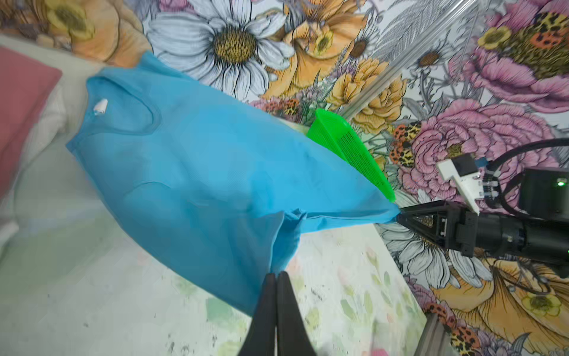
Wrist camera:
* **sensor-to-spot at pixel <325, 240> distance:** 502 mm
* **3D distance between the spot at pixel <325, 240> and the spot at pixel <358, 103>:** 585 mm
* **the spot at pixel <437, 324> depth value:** 625 mm
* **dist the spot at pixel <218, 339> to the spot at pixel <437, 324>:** 723 mm
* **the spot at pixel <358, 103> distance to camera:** 837 mm
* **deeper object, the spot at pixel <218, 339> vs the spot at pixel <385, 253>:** the spot at pixel <385, 253>
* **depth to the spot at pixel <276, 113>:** 728 mm
